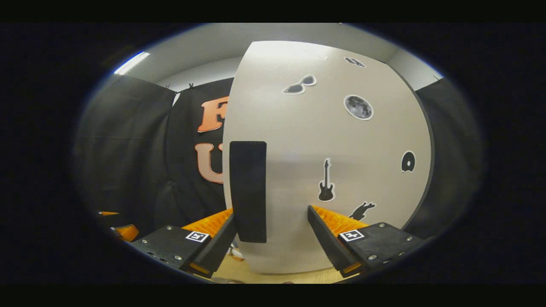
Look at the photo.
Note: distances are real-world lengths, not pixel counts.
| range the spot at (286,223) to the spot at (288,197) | 4 cm |
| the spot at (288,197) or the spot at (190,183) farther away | the spot at (190,183) |
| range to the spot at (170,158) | 56 cm |
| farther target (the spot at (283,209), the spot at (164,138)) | the spot at (164,138) |
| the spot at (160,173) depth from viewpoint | 49 cm |
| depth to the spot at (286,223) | 15 cm |
